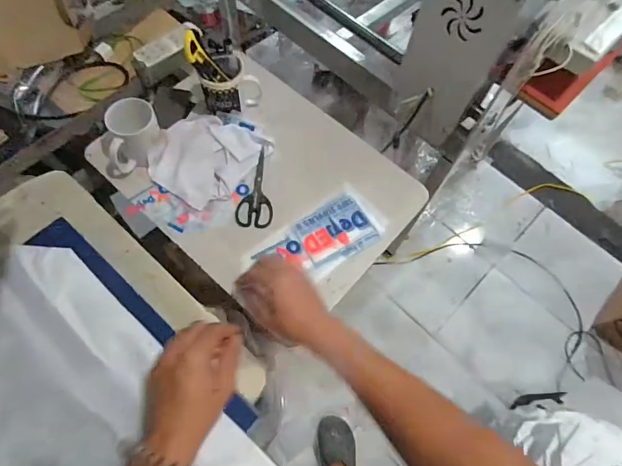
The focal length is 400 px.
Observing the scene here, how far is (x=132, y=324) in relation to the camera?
1.610ft

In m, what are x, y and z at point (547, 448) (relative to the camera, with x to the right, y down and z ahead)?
(0.402, 0.367, 0.675)

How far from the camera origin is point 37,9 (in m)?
0.839

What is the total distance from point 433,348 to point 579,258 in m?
0.715

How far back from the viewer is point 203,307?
611mm

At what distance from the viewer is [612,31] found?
30.50 inches

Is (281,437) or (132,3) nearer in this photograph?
(132,3)

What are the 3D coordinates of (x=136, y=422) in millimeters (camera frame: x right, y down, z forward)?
(-198, 215, 450)

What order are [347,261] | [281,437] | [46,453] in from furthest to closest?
[281,437] > [347,261] > [46,453]

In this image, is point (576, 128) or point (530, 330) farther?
point (576, 128)

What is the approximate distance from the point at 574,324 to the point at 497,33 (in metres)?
1.192

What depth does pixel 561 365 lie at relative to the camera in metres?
1.362

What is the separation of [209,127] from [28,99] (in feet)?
1.190

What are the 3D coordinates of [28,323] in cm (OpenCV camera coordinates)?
(-33.6, 10.8, 47.1)

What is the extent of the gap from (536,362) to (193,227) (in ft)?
4.248

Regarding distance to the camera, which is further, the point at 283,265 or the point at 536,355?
the point at 536,355

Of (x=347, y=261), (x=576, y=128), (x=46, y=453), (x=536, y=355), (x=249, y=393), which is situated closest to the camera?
(x=46, y=453)

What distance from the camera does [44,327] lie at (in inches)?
18.50

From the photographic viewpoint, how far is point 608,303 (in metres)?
1.459

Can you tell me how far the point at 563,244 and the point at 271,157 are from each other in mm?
1351

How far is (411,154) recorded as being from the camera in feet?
4.541

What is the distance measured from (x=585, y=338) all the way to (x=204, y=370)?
1.480 meters

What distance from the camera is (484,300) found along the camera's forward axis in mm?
1470
